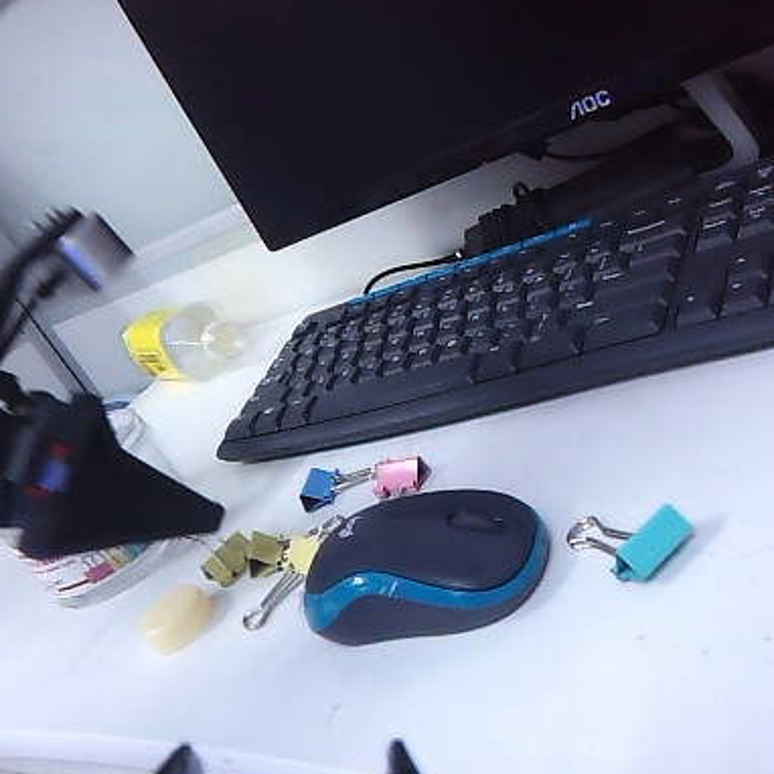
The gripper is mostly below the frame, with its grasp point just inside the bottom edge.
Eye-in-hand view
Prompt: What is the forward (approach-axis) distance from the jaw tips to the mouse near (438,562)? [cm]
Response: 18.0

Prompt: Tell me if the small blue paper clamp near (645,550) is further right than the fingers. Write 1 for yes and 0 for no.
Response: 1

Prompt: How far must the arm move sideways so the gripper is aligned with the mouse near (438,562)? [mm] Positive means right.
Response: 24

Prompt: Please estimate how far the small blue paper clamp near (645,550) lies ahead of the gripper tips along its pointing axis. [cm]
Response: 16.5

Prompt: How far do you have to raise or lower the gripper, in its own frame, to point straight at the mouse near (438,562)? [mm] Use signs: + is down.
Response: 134

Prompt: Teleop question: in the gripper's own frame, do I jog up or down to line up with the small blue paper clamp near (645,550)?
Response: down

